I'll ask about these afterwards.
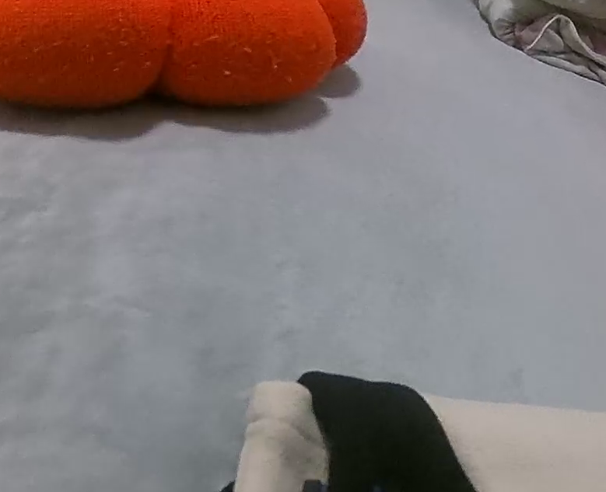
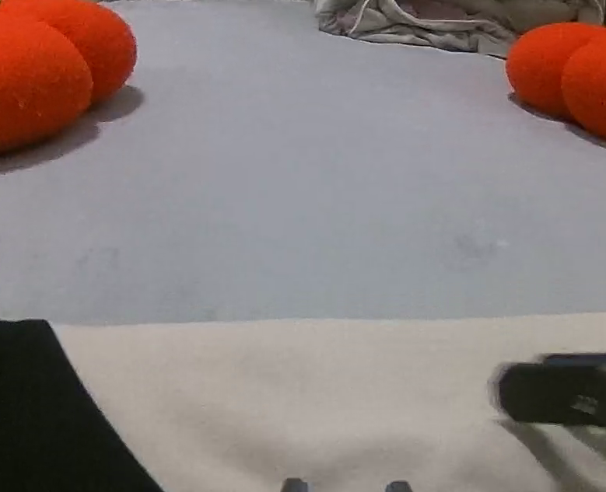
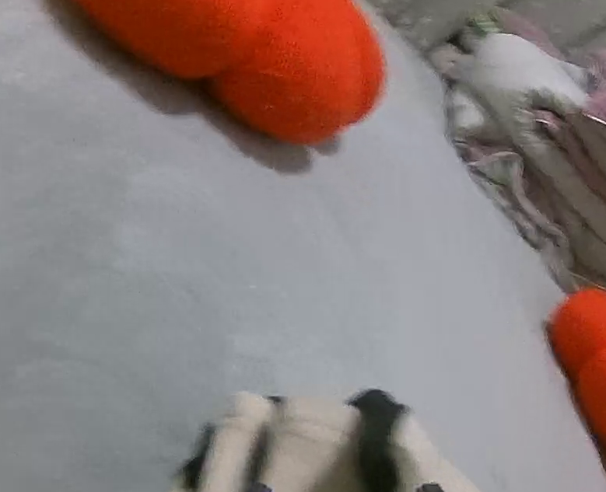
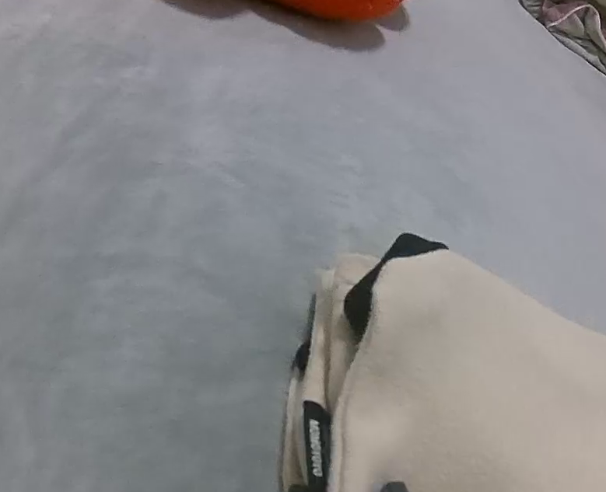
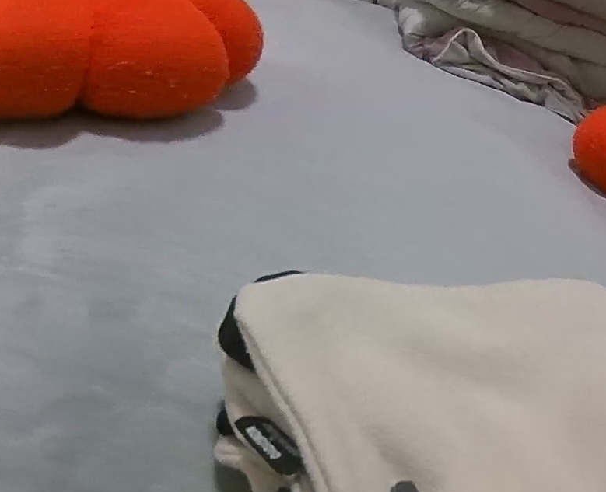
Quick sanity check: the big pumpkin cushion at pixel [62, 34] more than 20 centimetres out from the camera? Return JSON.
{"value": true}
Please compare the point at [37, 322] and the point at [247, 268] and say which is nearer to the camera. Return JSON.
{"value": "point at [37, 322]"}
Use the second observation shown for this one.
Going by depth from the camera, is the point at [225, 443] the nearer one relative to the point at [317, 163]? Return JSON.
{"value": true}
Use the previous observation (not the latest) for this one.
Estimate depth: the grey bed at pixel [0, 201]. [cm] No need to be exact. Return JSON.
{"value_cm": 19}
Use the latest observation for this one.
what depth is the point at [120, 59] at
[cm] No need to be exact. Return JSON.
{"value_cm": 40}
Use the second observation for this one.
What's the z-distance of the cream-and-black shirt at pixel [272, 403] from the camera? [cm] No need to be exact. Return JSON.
{"value_cm": 18}
